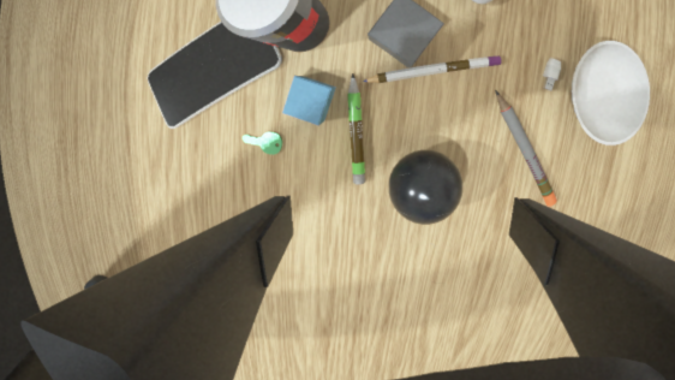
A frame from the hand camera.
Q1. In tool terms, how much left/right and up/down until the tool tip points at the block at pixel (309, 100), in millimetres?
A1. To line the gripper up with the block at pixel (309, 100), it should move 68 mm left and 29 mm up.

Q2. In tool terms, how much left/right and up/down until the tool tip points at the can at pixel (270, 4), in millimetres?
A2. To line the gripper up with the can at pixel (270, 4), it should move 70 mm left and 94 mm up.

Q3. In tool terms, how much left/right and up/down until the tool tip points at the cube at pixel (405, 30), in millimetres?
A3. To line the gripper up with the cube at pixel (405, 30), it should move 11 mm right and 86 mm up.

